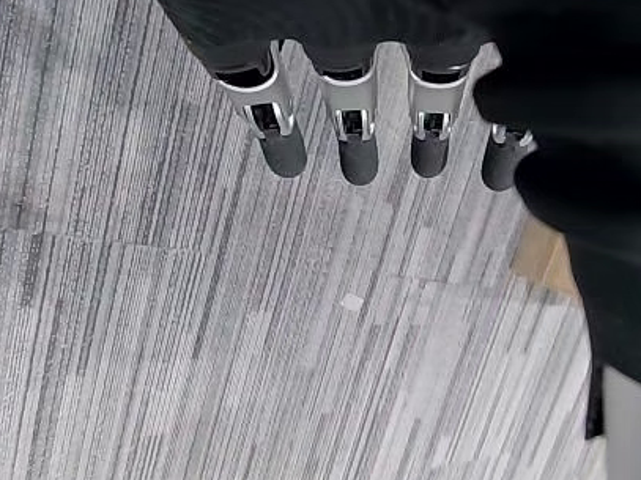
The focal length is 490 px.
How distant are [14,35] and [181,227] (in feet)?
0.716

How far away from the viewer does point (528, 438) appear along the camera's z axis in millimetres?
934

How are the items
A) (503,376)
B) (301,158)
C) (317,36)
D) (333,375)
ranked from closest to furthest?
(317,36)
(301,158)
(333,375)
(503,376)

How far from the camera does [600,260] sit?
57 millimetres

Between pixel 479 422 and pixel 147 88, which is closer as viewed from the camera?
pixel 147 88

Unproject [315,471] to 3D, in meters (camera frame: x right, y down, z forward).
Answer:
(-0.007, 0.359, 0.748)

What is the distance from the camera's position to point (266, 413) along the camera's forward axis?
68.2 centimetres

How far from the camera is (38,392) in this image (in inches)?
22.59

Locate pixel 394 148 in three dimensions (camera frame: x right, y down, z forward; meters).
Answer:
(0.096, -0.117, 0.634)

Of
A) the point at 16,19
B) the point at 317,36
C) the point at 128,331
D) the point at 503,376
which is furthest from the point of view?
the point at 503,376

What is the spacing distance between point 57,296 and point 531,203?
1.885ft

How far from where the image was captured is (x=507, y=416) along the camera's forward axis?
0.886 metres

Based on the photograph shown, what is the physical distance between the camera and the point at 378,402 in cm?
75.0

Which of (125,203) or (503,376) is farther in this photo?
(503,376)

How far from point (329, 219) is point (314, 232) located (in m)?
0.026

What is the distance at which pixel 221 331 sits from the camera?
0.621 meters

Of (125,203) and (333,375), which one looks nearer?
(125,203)

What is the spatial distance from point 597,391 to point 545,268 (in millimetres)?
759

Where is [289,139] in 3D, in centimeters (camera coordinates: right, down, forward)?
(-1.0, -3.4, 17.1)

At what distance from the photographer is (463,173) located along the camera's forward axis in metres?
0.681

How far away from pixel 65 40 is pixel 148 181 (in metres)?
0.141

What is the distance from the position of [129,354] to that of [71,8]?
13.95 inches

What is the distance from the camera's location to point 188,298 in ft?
1.950
